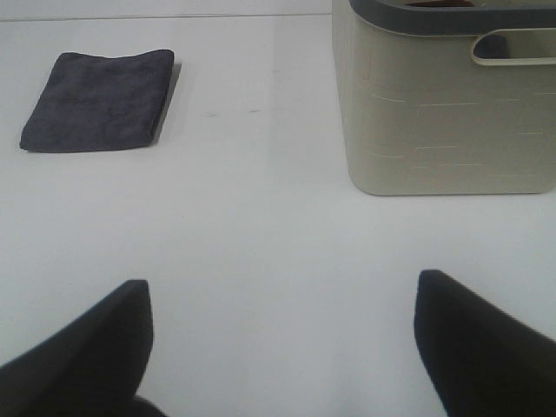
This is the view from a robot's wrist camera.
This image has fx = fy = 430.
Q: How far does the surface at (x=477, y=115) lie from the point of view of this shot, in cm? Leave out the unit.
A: 34.6
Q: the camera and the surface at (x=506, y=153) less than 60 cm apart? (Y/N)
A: Y
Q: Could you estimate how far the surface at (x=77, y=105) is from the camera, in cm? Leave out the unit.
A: 51.9
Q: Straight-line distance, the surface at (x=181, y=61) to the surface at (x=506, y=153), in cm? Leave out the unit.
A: 42.4
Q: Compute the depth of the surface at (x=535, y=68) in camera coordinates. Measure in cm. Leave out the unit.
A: 30.9
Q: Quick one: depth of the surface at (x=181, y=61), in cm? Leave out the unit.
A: 60.0
